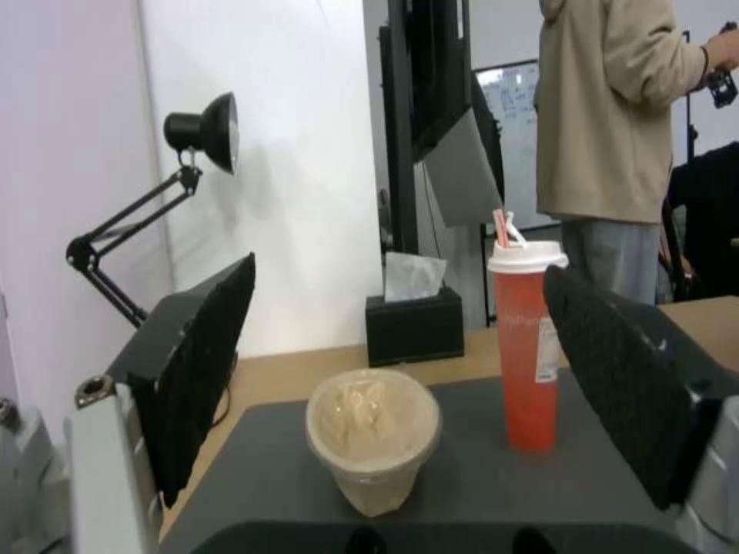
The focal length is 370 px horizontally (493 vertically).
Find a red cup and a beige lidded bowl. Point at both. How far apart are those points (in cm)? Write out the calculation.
Red cup: at (528, 349), depth ~ 43.4 cm
Beige lidded bowl: at (374, 431), depth ~ 49.4 cm
Gap across the image ~ 20.0 cm
Depth gap = 49.4 - 43.4 = 6.0 cm
Total distance = sqrt(gap across the image**2 + depth gap**2) = sqrt(20.0**2 + 6.0**2) = 20.9 cm
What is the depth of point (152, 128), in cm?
91.2
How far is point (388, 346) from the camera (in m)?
0.771
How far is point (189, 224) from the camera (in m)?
0.937
